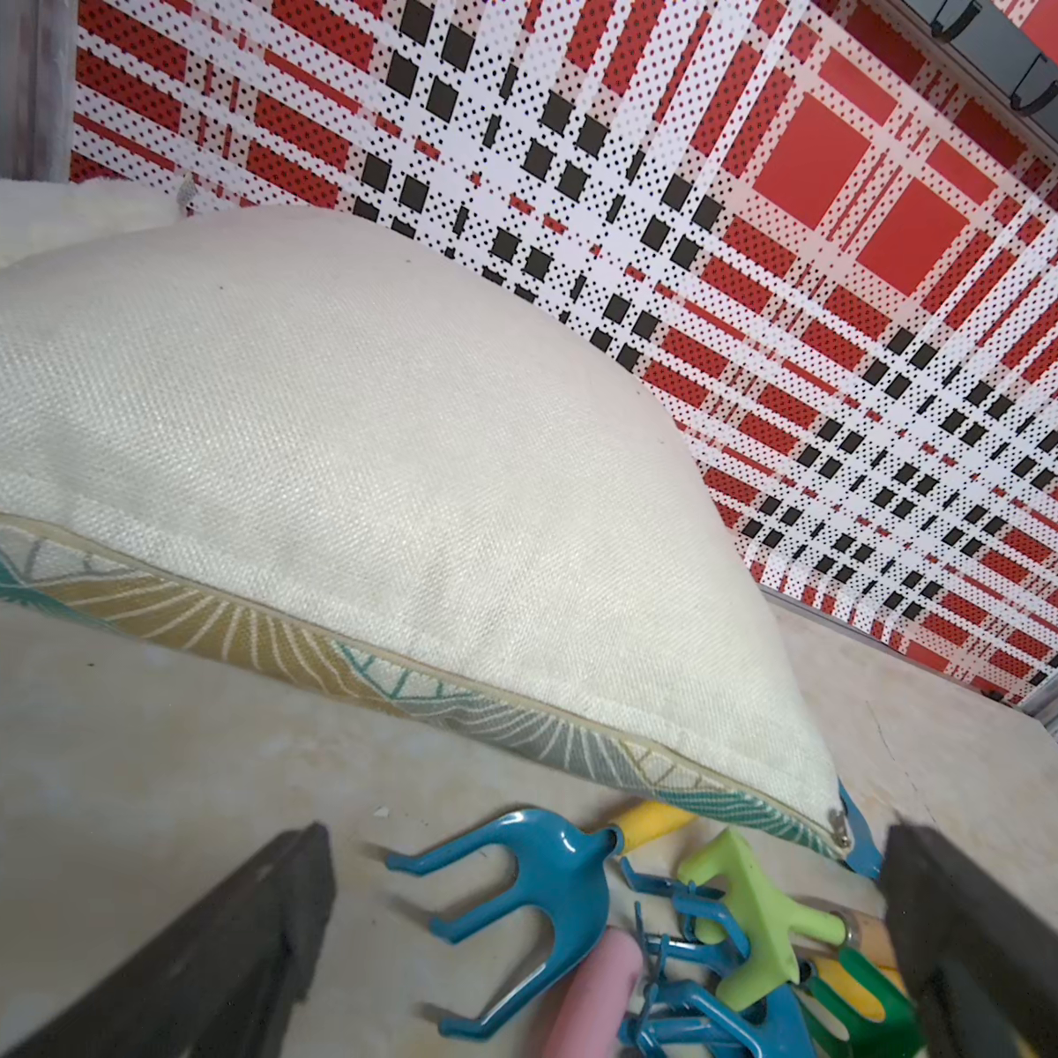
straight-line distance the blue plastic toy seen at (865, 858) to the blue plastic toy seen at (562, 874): 23.8 centimeters
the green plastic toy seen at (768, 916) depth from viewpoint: 29.3 centimeters
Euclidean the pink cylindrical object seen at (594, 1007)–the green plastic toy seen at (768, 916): 10.0 centimeters
